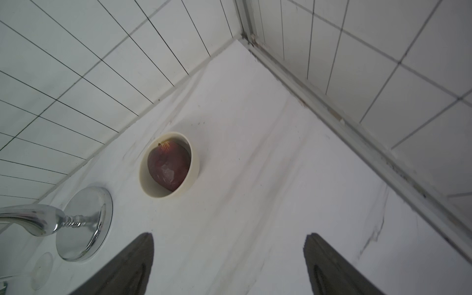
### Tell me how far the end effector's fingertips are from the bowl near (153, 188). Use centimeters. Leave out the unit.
23.6

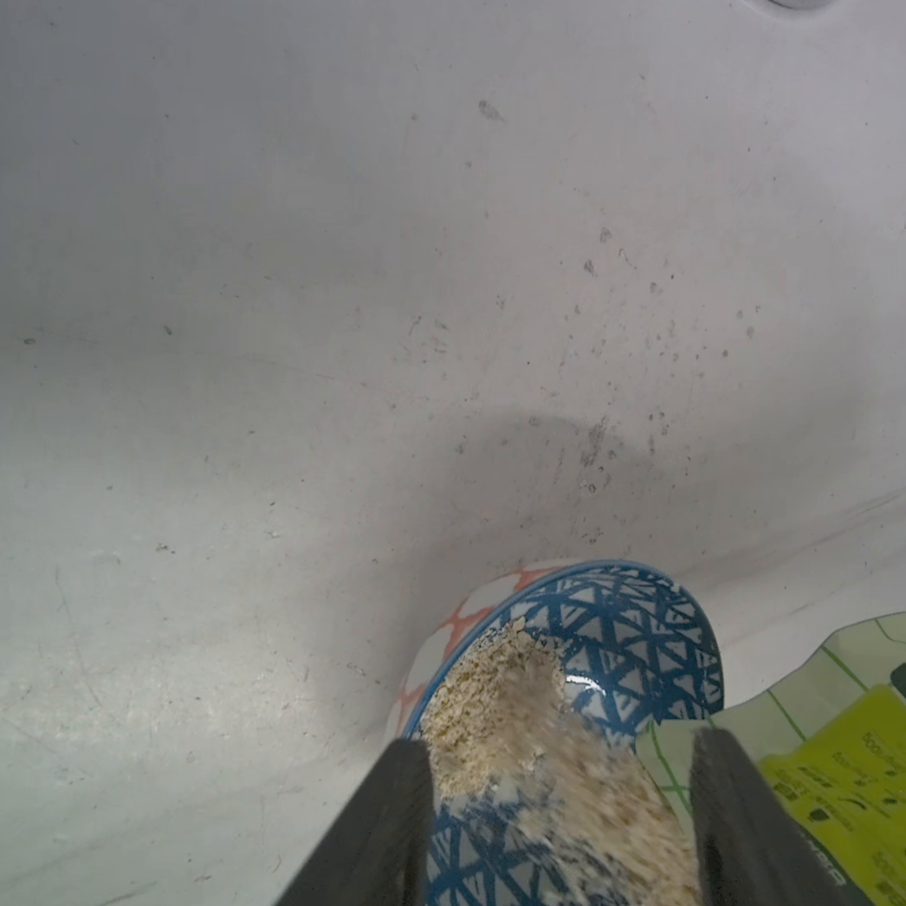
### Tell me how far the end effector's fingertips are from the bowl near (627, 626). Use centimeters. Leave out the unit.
12.1

